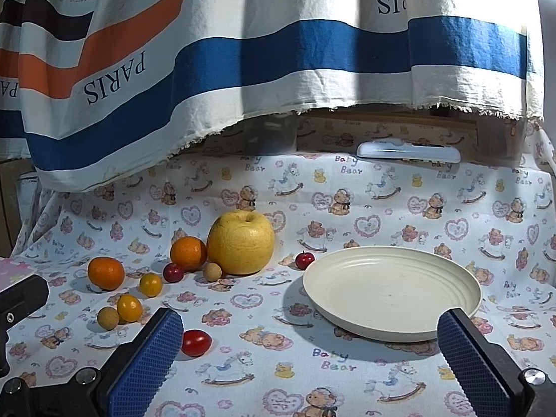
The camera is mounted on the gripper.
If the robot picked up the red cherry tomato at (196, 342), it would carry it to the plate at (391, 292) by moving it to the right in the frame.
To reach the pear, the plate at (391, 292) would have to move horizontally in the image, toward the left.
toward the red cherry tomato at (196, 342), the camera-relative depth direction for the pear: closer
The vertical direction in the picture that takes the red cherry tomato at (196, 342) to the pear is up.
